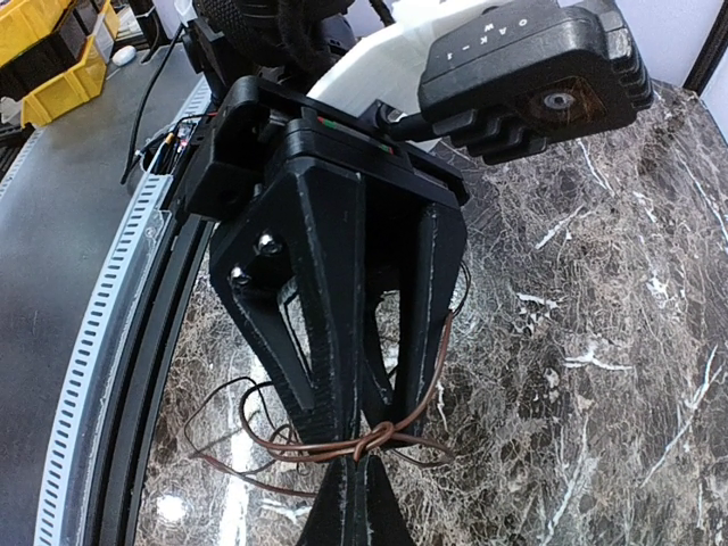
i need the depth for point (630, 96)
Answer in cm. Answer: about 6.4 centimeters
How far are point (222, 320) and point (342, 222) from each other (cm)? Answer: about 26.7 centimeters
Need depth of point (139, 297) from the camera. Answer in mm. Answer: about 350 millimeters
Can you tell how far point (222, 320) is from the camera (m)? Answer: about 0.334 meters
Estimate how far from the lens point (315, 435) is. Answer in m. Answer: about 0.099 meters
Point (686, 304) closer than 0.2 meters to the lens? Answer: no
